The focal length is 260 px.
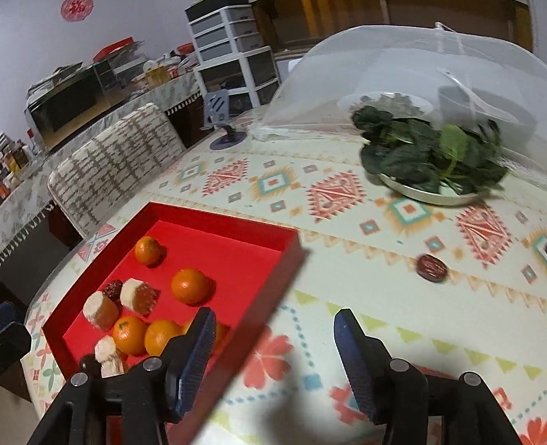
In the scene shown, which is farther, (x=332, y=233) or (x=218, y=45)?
(x=218, y=45)

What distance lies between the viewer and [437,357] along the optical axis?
0.143 m

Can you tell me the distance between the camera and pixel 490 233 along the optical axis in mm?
207

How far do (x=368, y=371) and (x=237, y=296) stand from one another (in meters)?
0.171

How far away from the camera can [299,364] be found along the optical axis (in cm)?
17.0

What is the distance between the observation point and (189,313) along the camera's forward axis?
0.735 ft

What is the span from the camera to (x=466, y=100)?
13.28 inches

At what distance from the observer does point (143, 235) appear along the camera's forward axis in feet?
1.100

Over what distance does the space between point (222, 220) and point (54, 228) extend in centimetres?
150.0

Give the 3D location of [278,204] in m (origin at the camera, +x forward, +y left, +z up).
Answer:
(0.319, -0.006, 0.022)

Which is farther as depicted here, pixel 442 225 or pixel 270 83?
pixel 270 83

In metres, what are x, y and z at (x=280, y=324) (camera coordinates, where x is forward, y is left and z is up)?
(0.199, -0.006, -0.082)

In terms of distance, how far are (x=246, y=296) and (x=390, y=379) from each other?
0.174m

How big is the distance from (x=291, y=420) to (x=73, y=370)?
0.230 meters

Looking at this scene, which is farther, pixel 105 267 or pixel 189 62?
pixel 189 62

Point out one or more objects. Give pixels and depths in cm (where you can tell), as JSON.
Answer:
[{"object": "red date", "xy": [431, 267], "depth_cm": 18.5}, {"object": "phone stand", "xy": [227, 134], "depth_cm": 55.3}, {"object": "clear mesh food cover", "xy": [448, 70]}, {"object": "tray", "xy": [225, 221], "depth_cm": 27.0}]

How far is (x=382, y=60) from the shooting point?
38.6cm

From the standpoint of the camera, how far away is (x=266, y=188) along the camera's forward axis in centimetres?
35.3
